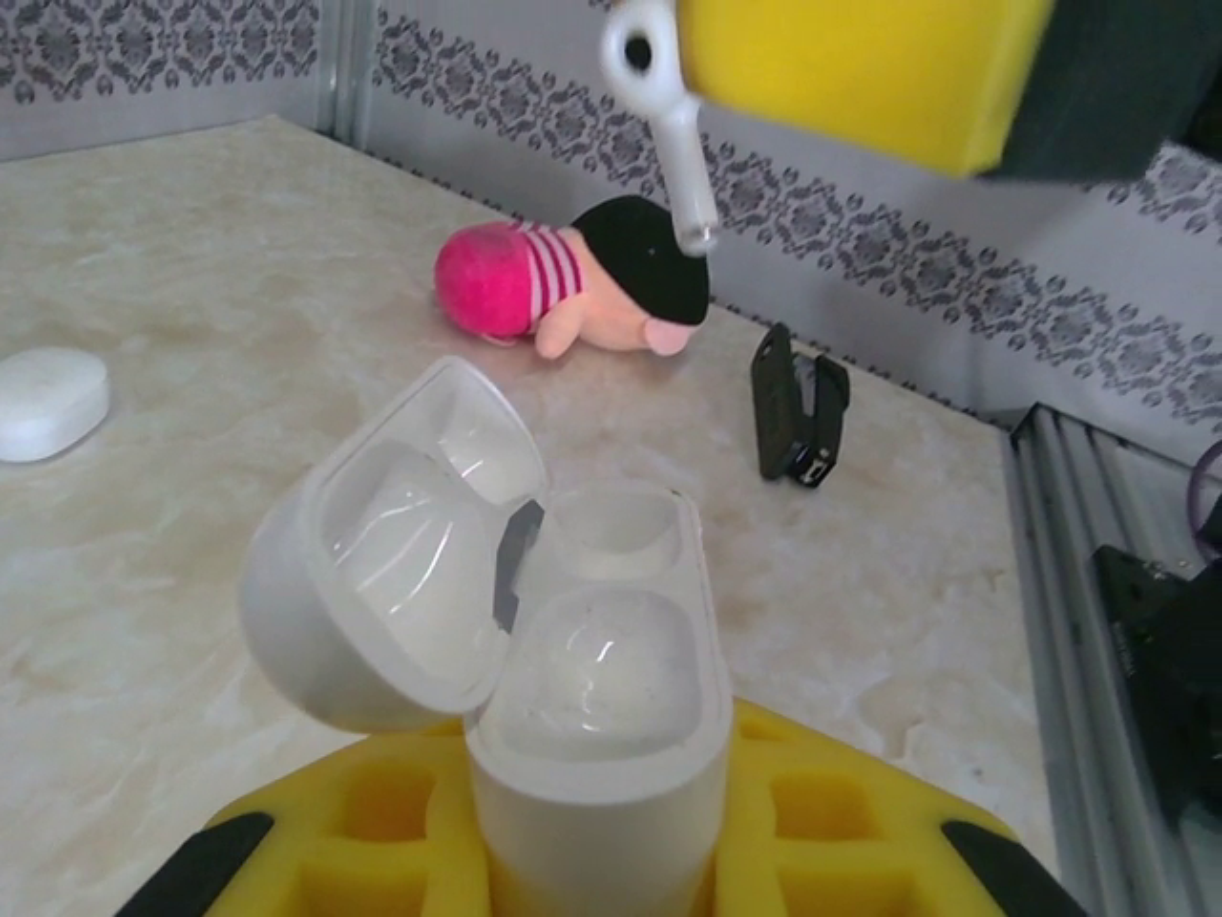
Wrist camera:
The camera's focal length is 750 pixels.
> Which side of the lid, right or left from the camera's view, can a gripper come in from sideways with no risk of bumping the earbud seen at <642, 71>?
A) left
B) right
A
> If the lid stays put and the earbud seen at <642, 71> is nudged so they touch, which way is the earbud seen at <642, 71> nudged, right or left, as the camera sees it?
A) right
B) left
B
